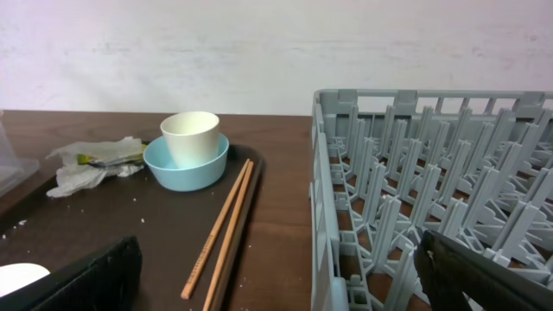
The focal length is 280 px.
**Does the surface at (x=207, y=42) lie beyond 1 m of the camera? Answer yes or no.**
no

**Does the surface at (x=531, y=104) lie beyond 0.8 m of the camera? Answer yes or no.**
no

**Does the surface at (x=430, y=275) lie beyond 0.04 m of the camera? Answer yes or no.**
yes

